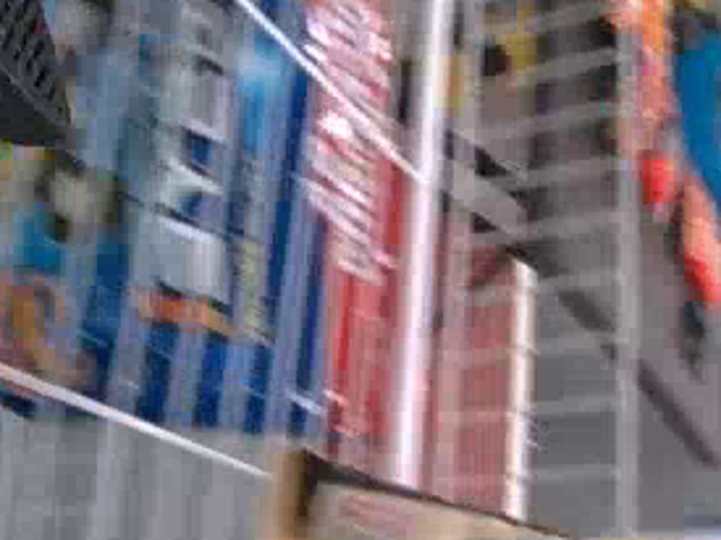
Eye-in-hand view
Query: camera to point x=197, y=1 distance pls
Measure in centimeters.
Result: about 43.9 cm
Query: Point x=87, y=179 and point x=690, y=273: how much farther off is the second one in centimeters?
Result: about 111.4 cm
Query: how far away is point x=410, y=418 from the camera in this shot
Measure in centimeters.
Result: about 43.5 cm
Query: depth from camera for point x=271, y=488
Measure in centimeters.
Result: about 34.4 cm
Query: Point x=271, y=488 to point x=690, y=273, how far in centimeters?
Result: about 130.3 cm
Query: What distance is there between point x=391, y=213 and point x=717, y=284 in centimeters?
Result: about 126.7 cm
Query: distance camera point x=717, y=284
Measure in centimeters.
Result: about 161.0 cm
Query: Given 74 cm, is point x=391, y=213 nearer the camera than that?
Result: yes
